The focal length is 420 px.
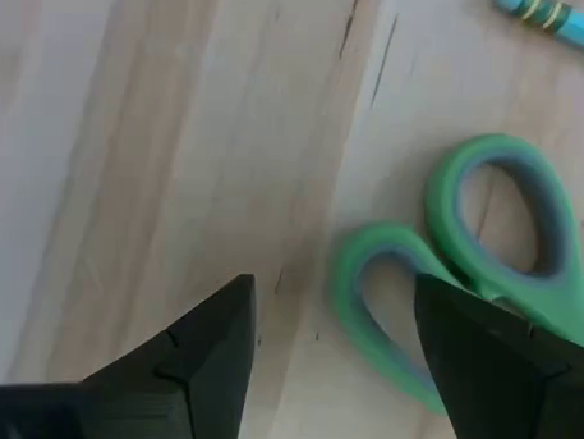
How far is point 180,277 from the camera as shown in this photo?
113 millimetres

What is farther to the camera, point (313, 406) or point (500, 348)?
point (313, 406)

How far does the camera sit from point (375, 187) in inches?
4.61

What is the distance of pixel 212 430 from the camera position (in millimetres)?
69

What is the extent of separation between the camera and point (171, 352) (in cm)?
6.5

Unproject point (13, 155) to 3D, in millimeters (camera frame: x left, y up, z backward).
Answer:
(73, 17, -110)

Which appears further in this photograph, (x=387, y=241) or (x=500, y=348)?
(x=387, y=241)

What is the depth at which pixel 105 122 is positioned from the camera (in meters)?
0.111

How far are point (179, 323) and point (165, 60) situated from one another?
0.073 metres

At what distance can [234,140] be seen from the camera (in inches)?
4.49

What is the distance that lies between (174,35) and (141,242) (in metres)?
0.057

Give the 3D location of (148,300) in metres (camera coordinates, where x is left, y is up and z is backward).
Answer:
(0.038, -0.022, -0.112)

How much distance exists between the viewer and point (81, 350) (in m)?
0.111

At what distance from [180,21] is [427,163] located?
79 millimetres

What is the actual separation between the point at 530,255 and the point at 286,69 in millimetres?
89

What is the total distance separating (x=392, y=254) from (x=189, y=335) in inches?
2.49

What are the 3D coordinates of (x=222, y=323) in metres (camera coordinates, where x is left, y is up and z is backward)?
(0.012, -0.019, -0.076)

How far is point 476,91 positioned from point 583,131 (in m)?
0.036

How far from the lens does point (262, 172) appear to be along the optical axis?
0.115m

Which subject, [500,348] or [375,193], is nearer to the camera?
[500,348]

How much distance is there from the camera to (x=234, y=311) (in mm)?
81
